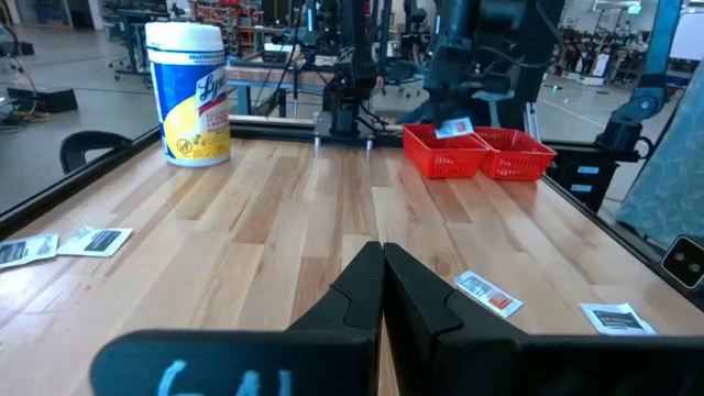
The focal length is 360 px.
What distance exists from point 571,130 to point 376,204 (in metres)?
3.090

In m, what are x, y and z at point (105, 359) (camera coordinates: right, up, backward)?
(-0.024, -0.015, -0.034)

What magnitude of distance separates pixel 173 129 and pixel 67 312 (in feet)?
1.092

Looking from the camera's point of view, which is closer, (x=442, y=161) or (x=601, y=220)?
(x=601, y=220)

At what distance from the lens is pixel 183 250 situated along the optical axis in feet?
1.272

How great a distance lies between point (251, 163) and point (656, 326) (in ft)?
1.897

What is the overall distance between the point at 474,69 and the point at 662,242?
265.5 centimetres

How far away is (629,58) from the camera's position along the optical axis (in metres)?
4.000

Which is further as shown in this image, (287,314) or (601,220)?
(601,220)

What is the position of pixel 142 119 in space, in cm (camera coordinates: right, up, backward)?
(-200.9, 78.1, -334.2)

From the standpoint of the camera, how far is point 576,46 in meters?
3.962

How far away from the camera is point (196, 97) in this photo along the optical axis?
538mm

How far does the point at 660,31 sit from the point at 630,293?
629mm

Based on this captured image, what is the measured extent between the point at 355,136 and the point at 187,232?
40.7 cm

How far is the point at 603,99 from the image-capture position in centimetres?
408.5

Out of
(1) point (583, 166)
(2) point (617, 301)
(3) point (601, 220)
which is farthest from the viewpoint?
(1) point (583, 166)

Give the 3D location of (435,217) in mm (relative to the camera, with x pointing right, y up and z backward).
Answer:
(110, -21, -492)

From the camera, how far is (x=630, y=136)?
0.765 m

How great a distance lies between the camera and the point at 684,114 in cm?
207.0

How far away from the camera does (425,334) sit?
6.5 cm

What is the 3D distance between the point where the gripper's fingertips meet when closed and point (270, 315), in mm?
234

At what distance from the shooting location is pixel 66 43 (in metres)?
4.980

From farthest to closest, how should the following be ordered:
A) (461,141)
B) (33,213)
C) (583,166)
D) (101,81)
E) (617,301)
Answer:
(101,81), (583,166), (461,141), (33,213), (617,301)

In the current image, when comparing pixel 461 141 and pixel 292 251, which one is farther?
pixel 461 141

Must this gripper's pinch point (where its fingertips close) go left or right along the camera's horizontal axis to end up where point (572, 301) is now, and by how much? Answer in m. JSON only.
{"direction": "right", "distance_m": 0.207}

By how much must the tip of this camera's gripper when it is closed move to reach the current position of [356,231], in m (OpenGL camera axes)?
(-0.008, -0.018, -0.334)

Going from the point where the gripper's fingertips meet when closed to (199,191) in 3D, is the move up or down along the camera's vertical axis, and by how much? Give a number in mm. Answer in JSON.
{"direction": "up", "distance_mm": 33}
